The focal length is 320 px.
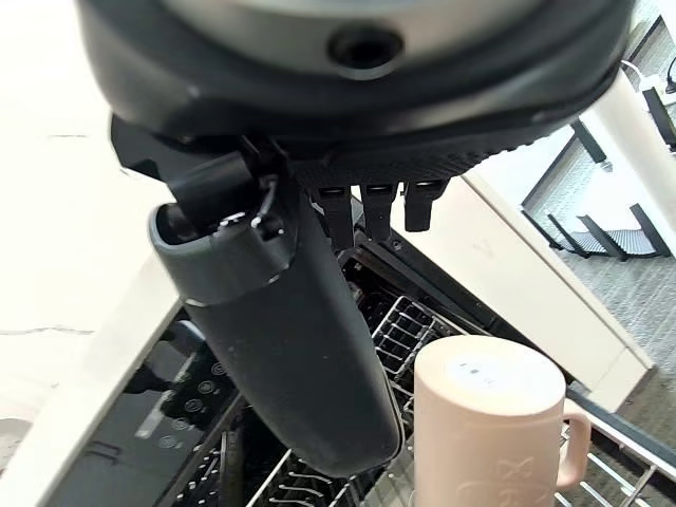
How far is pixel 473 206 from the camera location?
37.5 centimetres

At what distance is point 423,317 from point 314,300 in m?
0.347

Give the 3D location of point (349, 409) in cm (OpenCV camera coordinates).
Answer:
(0.3, 3.6, 7.9)

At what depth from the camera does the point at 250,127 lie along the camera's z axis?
0.052m

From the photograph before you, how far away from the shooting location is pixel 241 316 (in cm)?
6.2

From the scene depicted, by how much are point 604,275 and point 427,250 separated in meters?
0.661

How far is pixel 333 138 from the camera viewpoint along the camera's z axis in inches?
2.14

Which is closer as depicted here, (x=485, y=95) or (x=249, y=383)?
(x=485, y=95)

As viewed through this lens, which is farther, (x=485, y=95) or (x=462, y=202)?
(x=462, y=202)

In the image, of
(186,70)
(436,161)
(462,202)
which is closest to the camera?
(186,70)

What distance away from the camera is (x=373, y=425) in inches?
3.30

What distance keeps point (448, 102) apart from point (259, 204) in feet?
0.112

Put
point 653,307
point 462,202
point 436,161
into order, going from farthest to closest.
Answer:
point 653,307 > point 462,202 > point 436,161

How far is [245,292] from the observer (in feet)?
0.193

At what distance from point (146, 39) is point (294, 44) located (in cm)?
1.9

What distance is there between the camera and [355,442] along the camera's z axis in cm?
8.4

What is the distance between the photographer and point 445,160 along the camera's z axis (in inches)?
2.49

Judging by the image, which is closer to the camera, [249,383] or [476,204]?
[249,383]

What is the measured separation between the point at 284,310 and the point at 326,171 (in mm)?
30

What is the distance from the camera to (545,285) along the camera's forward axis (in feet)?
1.426

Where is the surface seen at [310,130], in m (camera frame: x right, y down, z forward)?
(-0.005, -0.022, 0.052)

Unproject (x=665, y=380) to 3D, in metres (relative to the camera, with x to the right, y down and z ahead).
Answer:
(0.594, 0.210, 0.565)

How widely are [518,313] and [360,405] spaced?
1.398 ft
